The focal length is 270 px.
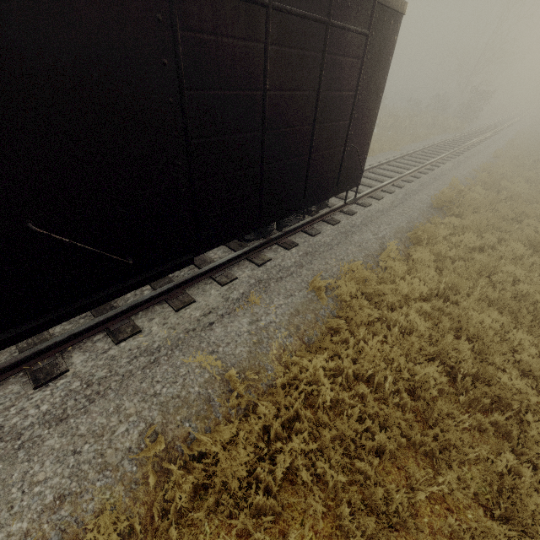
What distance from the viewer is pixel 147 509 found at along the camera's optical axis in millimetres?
3064

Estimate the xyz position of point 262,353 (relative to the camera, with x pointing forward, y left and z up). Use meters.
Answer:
(4.52, 0.12, -1.40)

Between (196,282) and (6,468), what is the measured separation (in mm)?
3426

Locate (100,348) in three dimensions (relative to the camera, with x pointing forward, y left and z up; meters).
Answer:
(4.12, 2.58, -1.19)

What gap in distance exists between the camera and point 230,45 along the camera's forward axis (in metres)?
3.18

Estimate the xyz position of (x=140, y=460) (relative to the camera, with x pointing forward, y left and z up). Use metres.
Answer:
(3.22, 1.54, -2.27)

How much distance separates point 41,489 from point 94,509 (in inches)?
23.4

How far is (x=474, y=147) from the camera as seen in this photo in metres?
19.6

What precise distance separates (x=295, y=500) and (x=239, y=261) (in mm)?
4258

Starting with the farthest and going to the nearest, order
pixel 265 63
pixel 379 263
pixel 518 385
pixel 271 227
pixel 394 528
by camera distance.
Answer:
pixel 379 263, pixel 271 227, pixel 518 385, pixel 265 63, pixel 394 528

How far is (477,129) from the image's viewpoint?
90.6ft

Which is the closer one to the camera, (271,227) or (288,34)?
(288,34)

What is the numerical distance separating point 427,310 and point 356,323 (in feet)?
5.29

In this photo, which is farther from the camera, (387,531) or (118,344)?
(118,344)

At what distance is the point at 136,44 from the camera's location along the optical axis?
251cm

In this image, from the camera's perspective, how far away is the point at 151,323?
15.0 ft

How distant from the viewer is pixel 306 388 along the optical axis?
412 cm

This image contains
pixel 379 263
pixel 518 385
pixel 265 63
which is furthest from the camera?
pixel 379 263

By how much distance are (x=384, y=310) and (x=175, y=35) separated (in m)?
5.44

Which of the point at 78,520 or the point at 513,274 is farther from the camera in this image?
the point at 513,274

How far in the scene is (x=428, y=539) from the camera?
2.96 m

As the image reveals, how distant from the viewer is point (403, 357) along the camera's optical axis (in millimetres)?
4391
